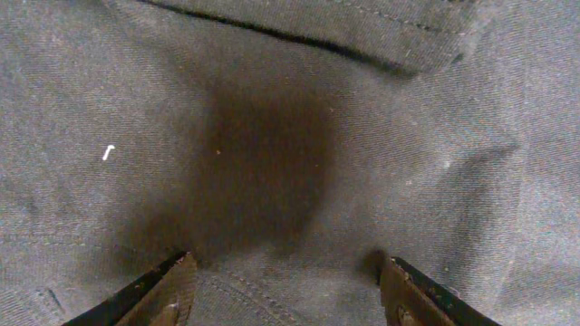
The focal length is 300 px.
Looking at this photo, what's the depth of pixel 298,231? 10.9cm.
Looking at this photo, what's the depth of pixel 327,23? 9.0cm.
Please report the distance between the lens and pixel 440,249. 11.0cm.
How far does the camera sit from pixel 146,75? 9.9cm.
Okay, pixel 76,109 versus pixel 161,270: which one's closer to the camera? Pixel 161,270.
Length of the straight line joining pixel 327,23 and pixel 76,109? 8.9cm.
